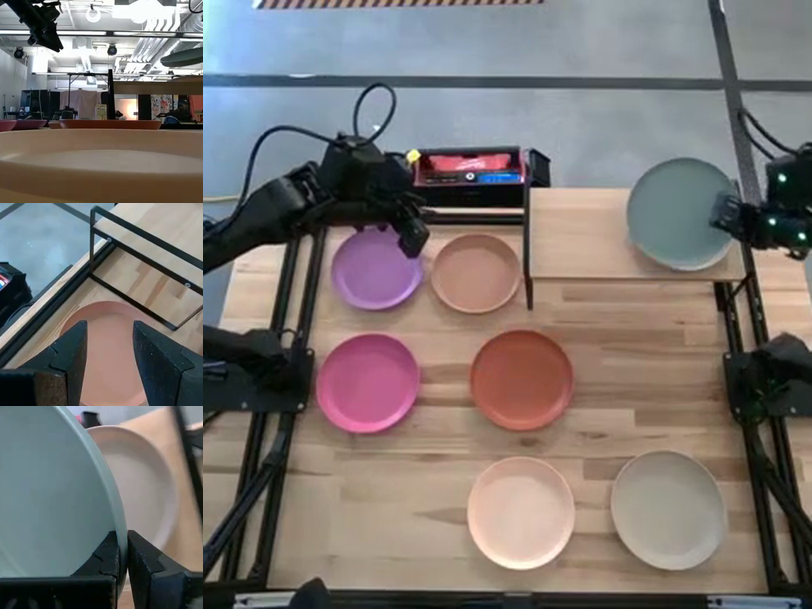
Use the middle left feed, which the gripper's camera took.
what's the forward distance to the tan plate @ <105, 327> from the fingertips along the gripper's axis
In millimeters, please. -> 245 mm.
